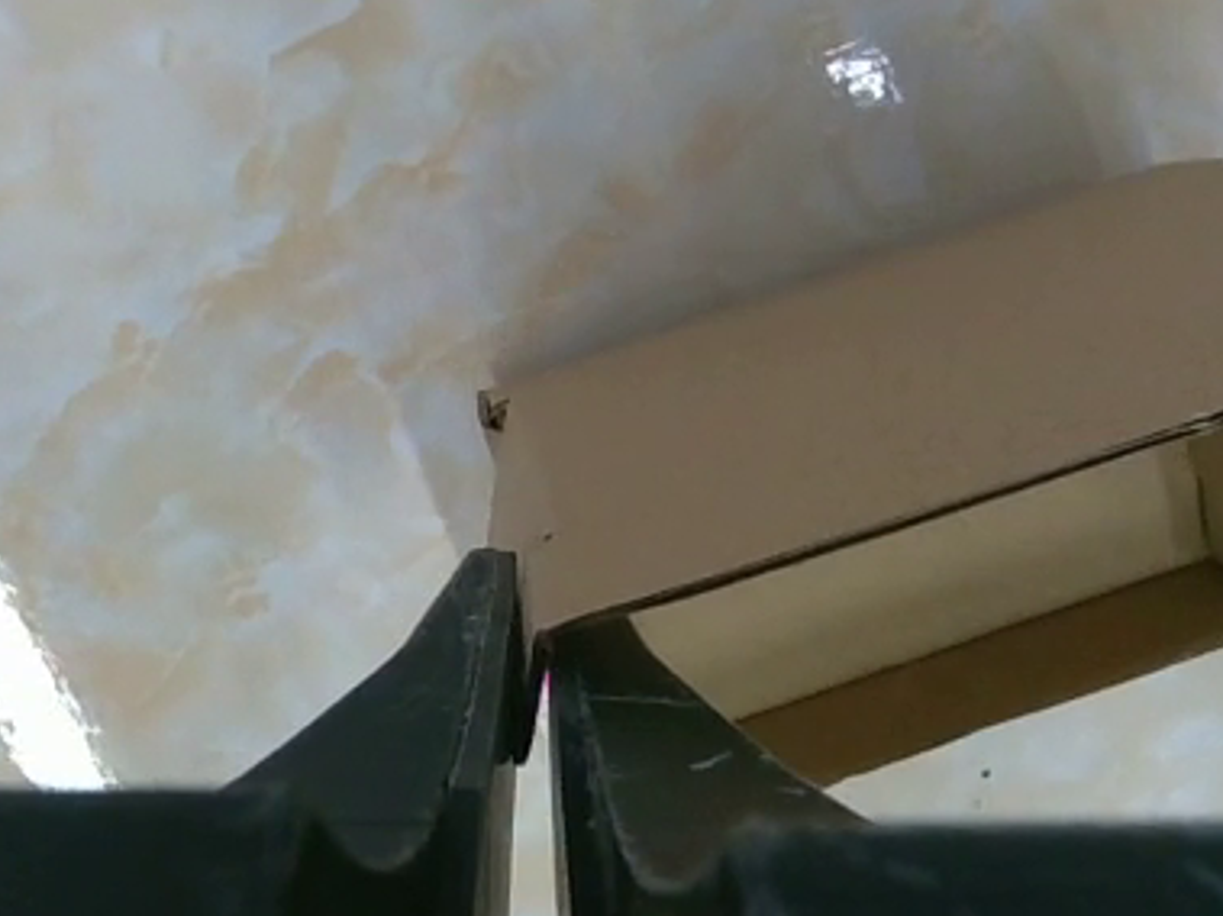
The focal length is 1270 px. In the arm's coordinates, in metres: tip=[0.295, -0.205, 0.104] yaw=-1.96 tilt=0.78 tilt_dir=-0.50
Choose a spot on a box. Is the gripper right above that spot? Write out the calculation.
Box: at (918, 498)
Spot straight below the gripper: (487, 474)
Error right in the image: about 0.033 m
Error up in the image: about 0.014 m
Image right, in the arm's axes = (cos(yaw), sin(yaw)) = (cos(-1.96), sin(-1.96)) = (-0.379, -0.925)
Image up, in the arm's axes = (-sin(yaw), cos(yaw)) = (0.925, -0.379)
Move = error right * image right + error up * image up = 0.033 * (-0.379, -0.925) + 0.014 * (0.925, -0.379) = (0.000, -0.036) m
New position = tip + move = (0.295, -0.205) + (0.000, -0.036) = (0.295, -0.241) m
Length of the move = sqrt(0.000^2 + (-0.036)^2) = 0.036 m
Lined up (within 0.02 m)? 0.036 >= 0.02, so no
